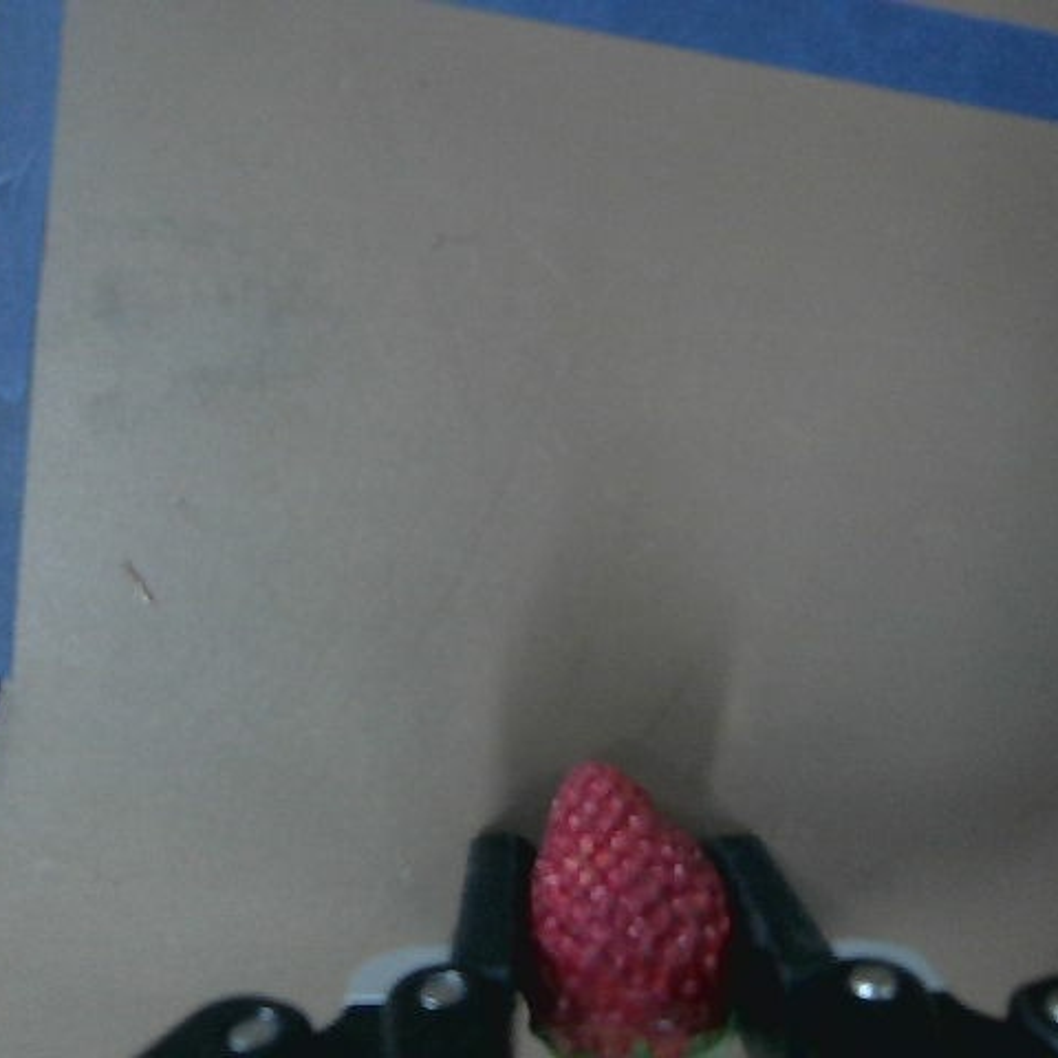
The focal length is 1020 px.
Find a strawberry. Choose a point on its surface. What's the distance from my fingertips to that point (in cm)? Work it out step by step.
Where the fingertips would meet: pixel (619, 900), depth ≈ 16.0 cm
Strawberry: pixel (629, 893), depth ≈ 13.0 cm
Ahead = object depth - fingertip depth = 13.0 - 16.0 = -3.0 cm
Right of the fingertips ≈ -0.1 cm
Down from the fingertips ≈ -1.2 cm
Distance = √(ahead² + right² + down²) = √((-3.0)² + (-0.1)² + (-1.2)²) = 3.2 cm
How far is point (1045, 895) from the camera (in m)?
0.153
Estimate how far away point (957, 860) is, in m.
0.151
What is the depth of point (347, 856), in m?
0.152
